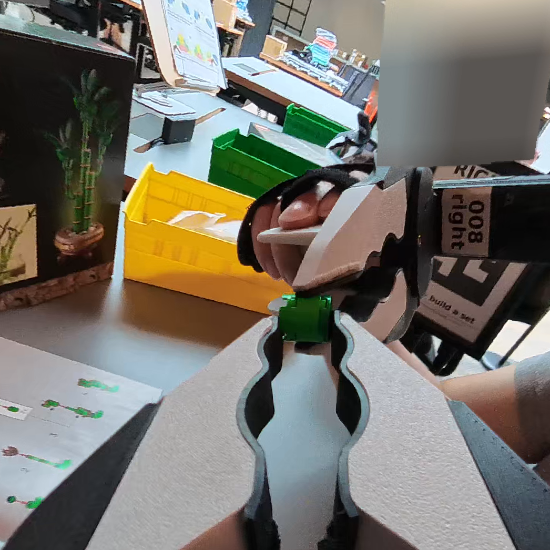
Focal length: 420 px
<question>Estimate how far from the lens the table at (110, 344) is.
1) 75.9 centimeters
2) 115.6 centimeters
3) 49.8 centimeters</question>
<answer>3</answer>
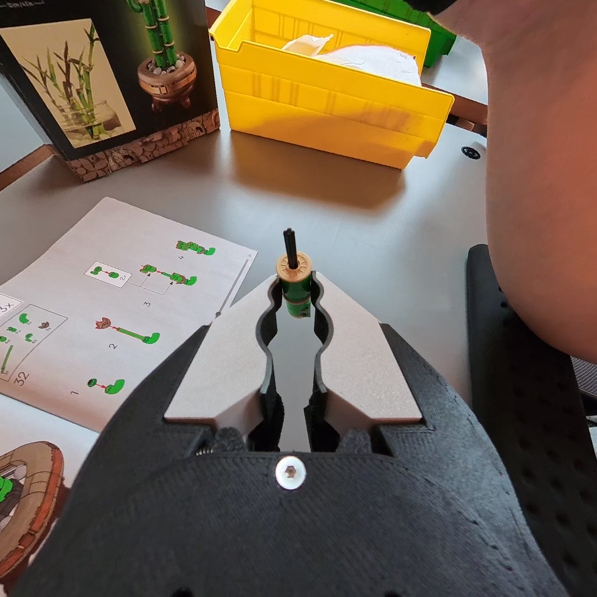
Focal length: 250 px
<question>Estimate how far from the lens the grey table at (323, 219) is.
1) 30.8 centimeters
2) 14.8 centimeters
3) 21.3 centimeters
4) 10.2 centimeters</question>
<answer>1</answer>
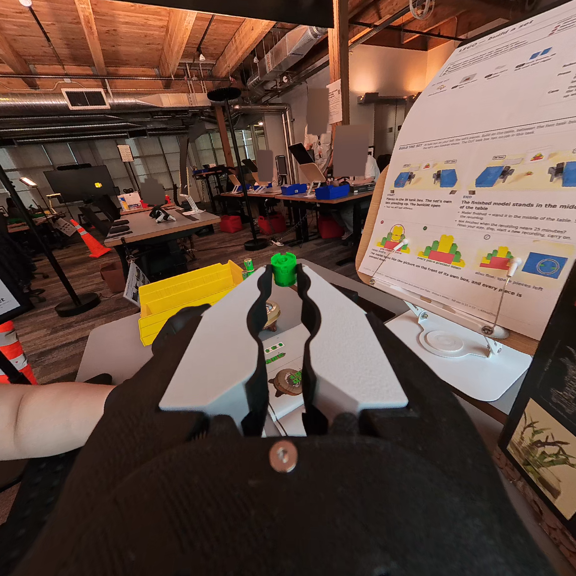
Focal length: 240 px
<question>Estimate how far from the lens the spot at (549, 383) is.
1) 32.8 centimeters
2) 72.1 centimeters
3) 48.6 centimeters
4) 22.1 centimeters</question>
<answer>4</answer>
